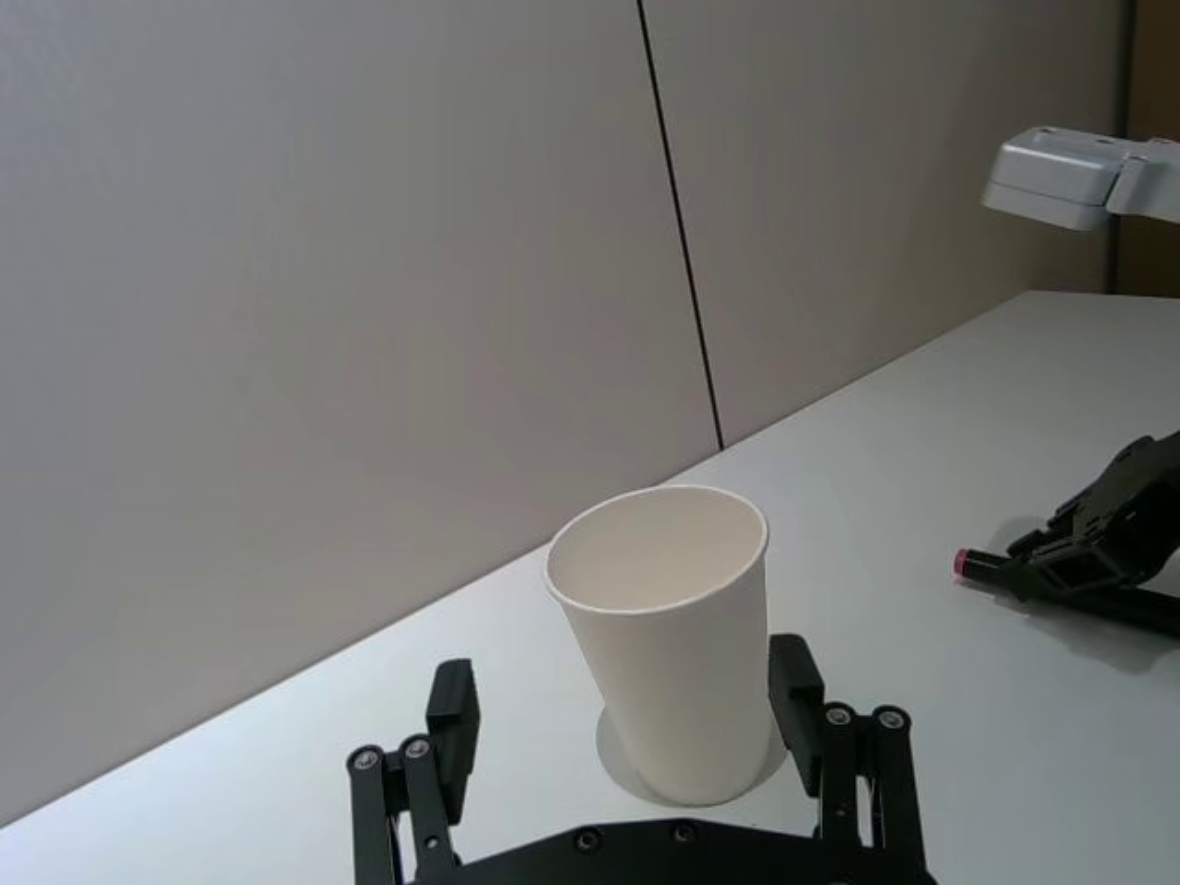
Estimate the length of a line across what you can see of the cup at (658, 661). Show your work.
Actual size ≈ 13.0 cm
Edges: (654, 487), (663, 801)
Apparent size = √((663 − 654)² + (801 − 487)²) = 314 px
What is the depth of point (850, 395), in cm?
63.0
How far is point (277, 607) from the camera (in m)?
0.43
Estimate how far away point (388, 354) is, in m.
0.43
